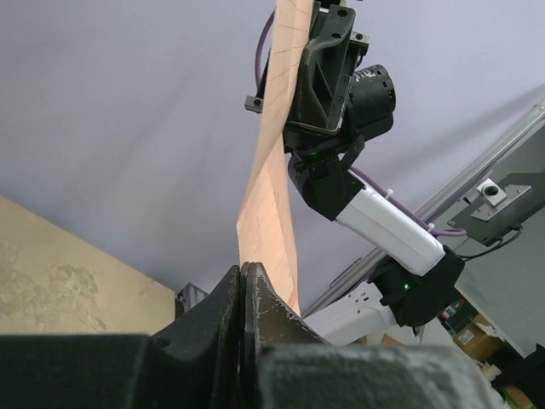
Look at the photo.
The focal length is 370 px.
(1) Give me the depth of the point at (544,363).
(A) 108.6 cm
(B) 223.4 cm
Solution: B
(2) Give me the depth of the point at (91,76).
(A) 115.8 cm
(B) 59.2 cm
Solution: B
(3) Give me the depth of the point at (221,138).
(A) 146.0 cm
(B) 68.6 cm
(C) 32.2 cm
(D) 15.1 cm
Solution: B
